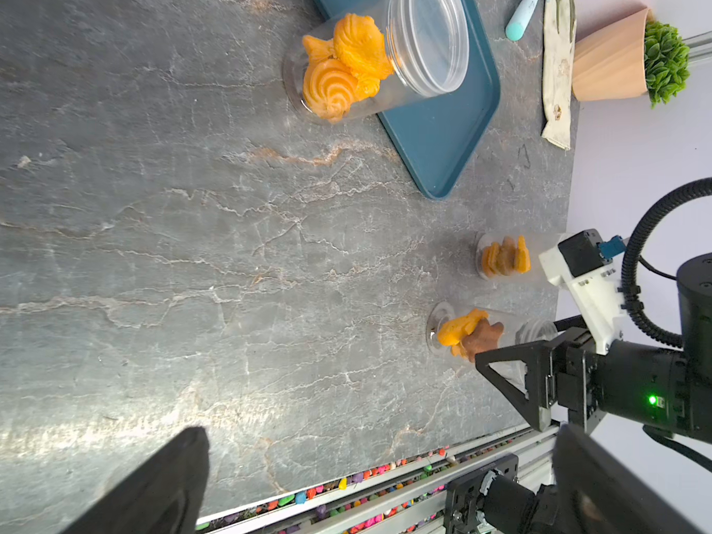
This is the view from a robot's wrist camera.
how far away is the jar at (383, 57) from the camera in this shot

Maybe 20.9cm.

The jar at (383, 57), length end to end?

About 13.5cm.

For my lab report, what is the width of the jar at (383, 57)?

6.9cm wide.

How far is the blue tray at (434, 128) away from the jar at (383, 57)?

It comes to 18.7cm.

